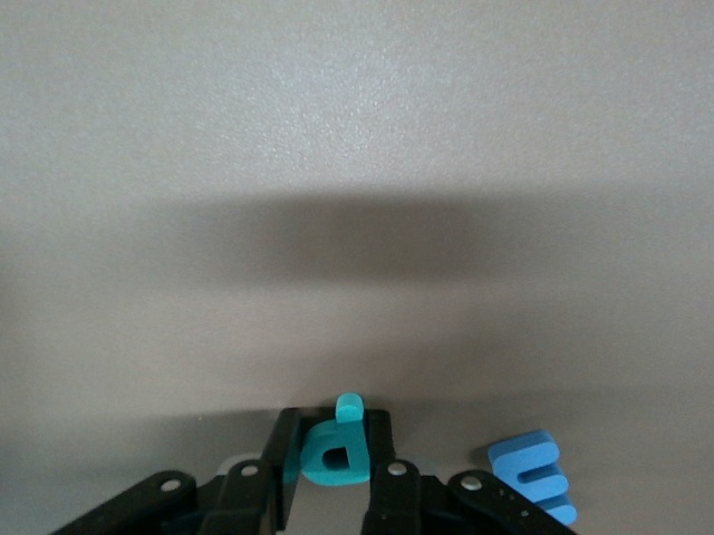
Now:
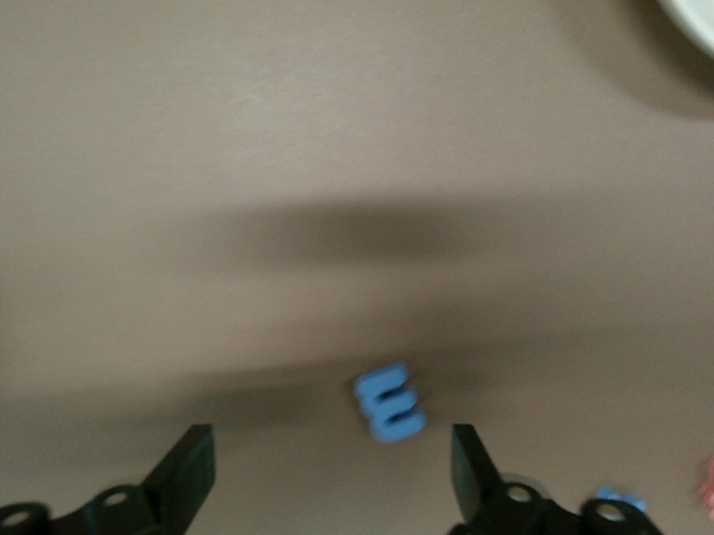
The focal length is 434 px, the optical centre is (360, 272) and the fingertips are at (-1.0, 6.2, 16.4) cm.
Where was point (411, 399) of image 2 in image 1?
[564, 480]
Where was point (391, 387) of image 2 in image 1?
[542, 463]
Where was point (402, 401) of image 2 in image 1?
[554, 482]
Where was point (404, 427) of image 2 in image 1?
[560, 513]
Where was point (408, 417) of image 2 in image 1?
[561, 502]
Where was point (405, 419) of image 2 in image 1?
[558, 504]
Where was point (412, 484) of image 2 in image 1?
out of view
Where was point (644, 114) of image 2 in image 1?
out of view
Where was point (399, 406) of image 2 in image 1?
[551, 487]
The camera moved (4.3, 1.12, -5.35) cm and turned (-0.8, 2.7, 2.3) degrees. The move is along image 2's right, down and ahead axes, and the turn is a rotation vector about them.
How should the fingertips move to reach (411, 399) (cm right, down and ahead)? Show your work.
In image 1: (564, 480)
Lens distortion: small
With the camera's turn undone = (564, 480) rotated by (0.8, -2.7, -2.3) degrees = (546, 461)
Shift in x = 546 - 411 = 135 px
Pixels from centre = 546 - 360 = 186 px
Depth = (focal length * move right - pixels from centre * move ahead) / shift = (434 * 4.3 - 186 * (-5.35)) / 135 = (1866.2 - (-995.1)) / 135 = 2861.3 / 135 = 21.2 cm
Right of the camera = (x - centre x) * depth / focal length = (411 - 360) * 21.2 / 434 = 2.5 cm
Down from the camera = (y - centre y) * depth / focal length = (399 - 272) * 21.2 / 434 = 6.2 cm
Offset = (right, down, depth) - fingertips = (2.5, 6.2, 21.2) - (-1.0, 6.2, 16.4) = (3.5, 0.0, 4.8) cm
Between the fingers? no
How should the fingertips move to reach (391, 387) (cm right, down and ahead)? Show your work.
In image 1: (542, 463)
Lens distortion: small
With the camera's turn undone = (542, 463) rotated by (0.8, -2.7, -2.3) degrees = (525, 445)
Shift in x = 525 - 391 = 134 px
Pixels from centre = 525 - 360 = 165 px
Depth = (focal length * move right - pixels from centre * move ahead) / shift = (434 * 4.3 - 165 * (-5.35)) / 134 = (1866.2 - (-882.75)) / 134 = 2748.95 / 134 = 20.5 cm
Right of the camera = (x - centre x) * depth / focal length = (391 - 360) * 20.5 / 434 = 1.5 cm
Down from the camera = (y - centre y) * depth / focal length = (387 - 272) * 20.5 / 434 = 5.4 cm
Offset = (right, down, depth) - fingertips = (1.5, 5.4, 20.5) - (-1.0, 6.2, 16.4) = (2.5, -0.8, 4.1) cm
Between the fingers? no
